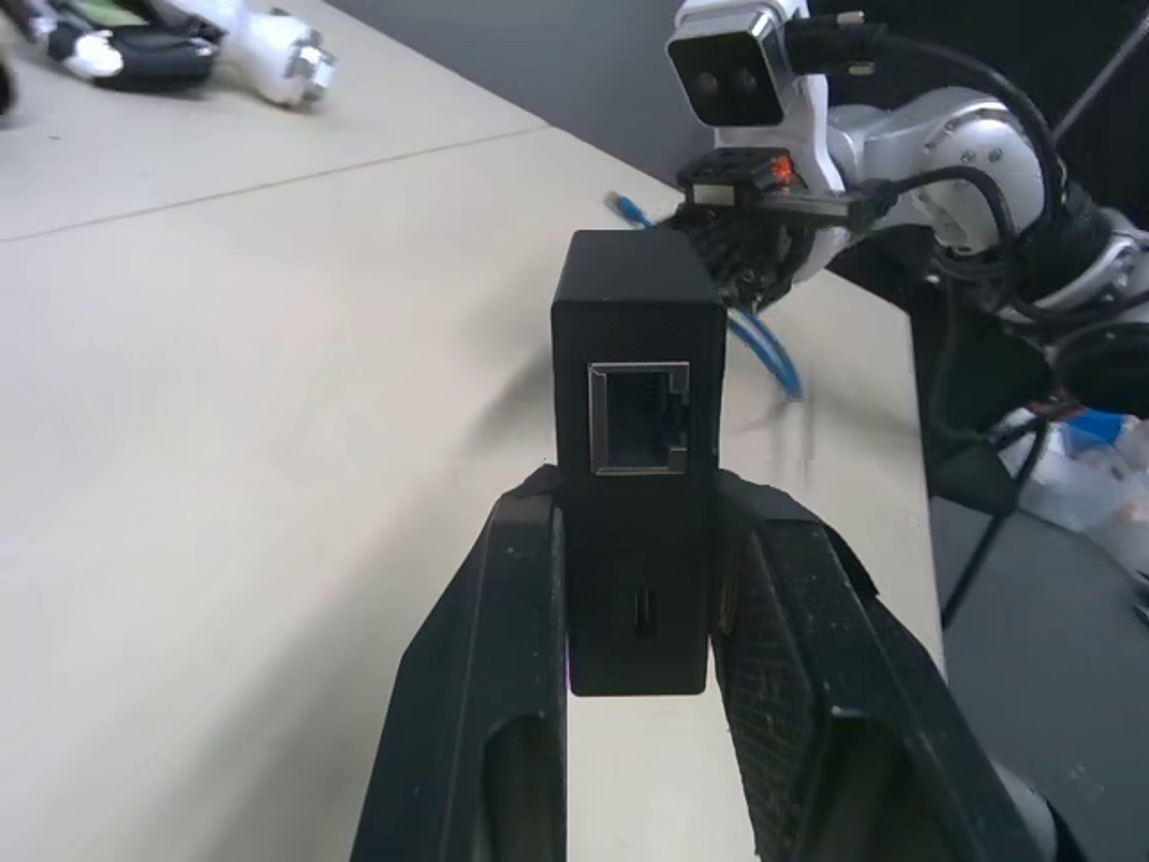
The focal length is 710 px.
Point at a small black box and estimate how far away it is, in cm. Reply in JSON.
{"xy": [636, 313], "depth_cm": 8.1}
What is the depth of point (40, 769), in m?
0.14
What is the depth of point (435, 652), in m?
0.07
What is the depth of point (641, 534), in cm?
9.0
